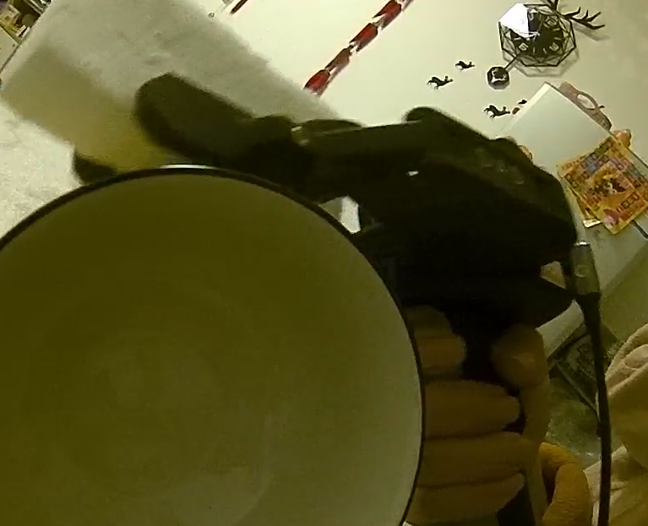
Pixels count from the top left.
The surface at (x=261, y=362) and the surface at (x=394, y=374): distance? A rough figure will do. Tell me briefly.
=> Around 3 cm.
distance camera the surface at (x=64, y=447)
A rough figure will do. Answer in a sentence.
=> That's 14 cm.
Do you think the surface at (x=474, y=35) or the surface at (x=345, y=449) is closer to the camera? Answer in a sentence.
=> The surface at (x=345, y=449) is closer.
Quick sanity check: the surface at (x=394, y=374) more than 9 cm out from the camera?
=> Yep.
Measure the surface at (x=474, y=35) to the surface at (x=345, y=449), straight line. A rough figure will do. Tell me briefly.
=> Around 268 cm.
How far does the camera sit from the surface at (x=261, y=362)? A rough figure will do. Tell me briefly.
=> Roughly 16 cm from the viewpoint.
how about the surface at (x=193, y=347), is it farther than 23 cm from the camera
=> Nope.
